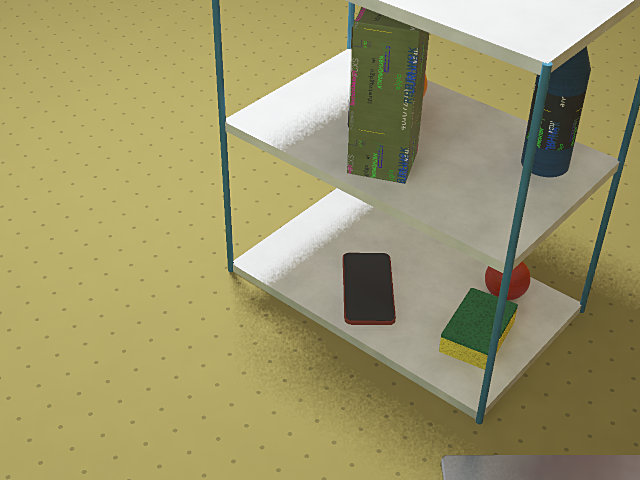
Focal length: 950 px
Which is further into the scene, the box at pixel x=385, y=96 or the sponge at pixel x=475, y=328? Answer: My answer is the sponge.
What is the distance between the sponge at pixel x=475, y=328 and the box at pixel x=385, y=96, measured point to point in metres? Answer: About 0.36 m, straight-line.
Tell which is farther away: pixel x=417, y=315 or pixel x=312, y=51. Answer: Pixel x=312, y=51.
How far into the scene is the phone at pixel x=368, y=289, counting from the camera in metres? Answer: 1.37 m, roughly.
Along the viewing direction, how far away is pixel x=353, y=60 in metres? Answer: 1.07 m, roughly.
